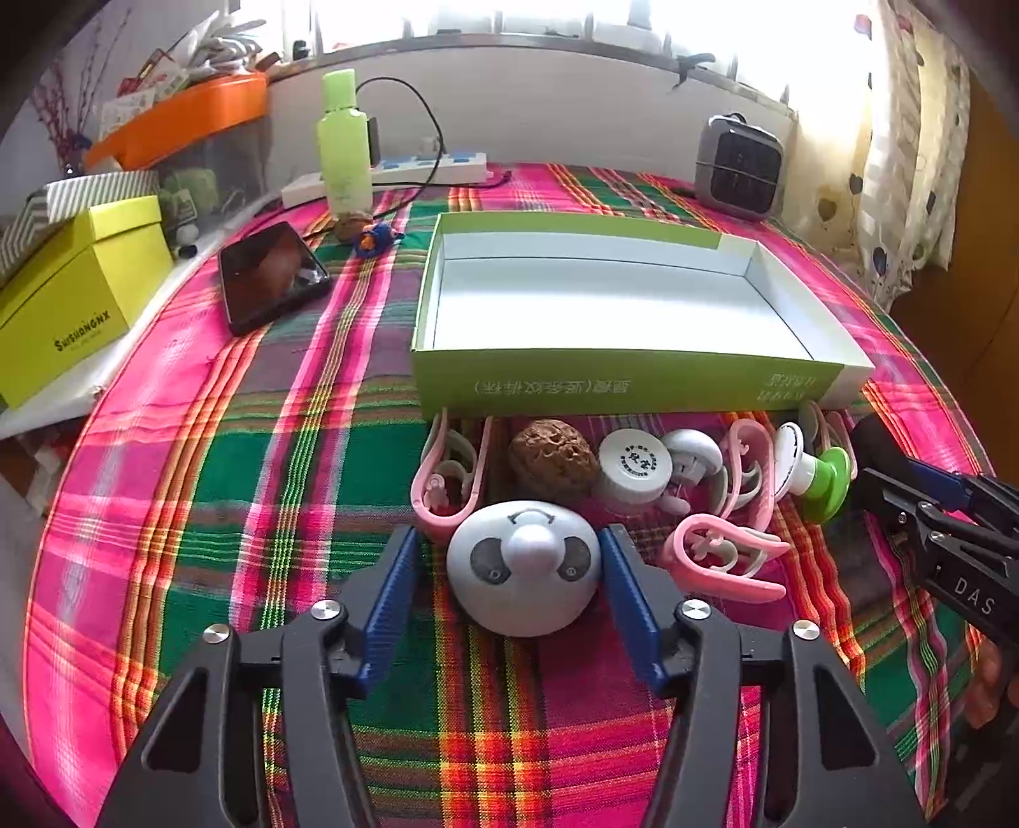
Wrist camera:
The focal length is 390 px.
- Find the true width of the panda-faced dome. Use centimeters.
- 4.4 centimeters
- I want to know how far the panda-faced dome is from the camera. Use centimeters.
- 9.7 centimeters
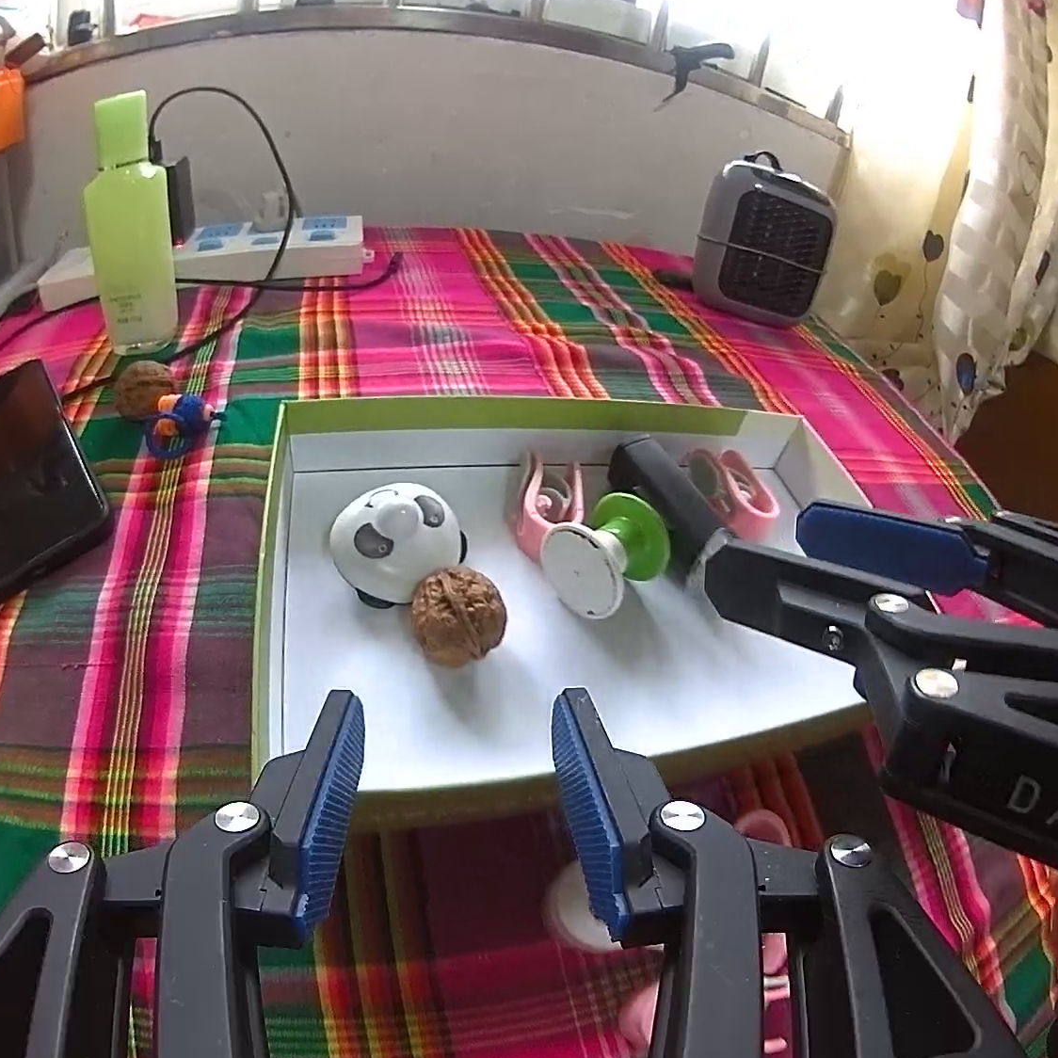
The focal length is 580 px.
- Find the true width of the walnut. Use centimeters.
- 2.8 centimeters
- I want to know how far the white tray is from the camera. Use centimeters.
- 17.1 centimeters
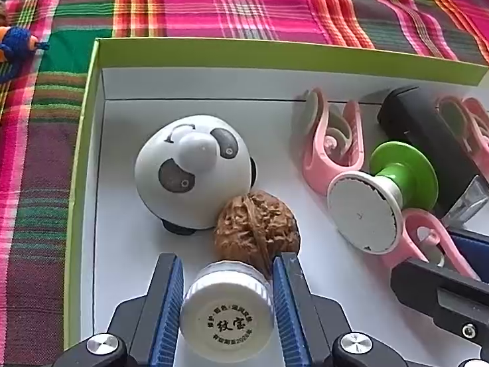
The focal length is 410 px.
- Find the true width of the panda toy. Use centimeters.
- 4.4 centimeters
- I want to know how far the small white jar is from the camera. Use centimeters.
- 10.6 centimeters
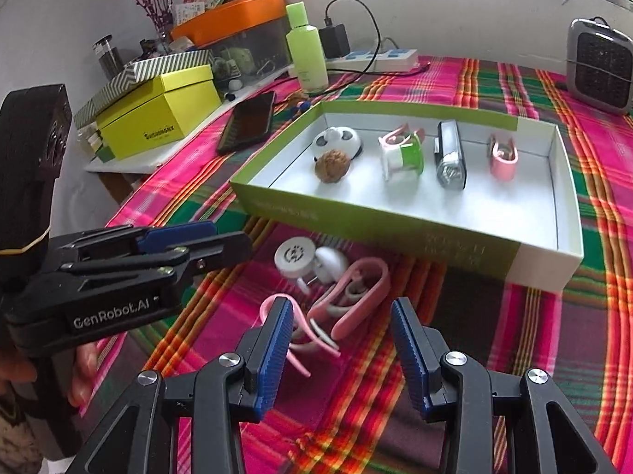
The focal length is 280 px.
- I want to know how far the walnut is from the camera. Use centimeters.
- 21.9 centimeters
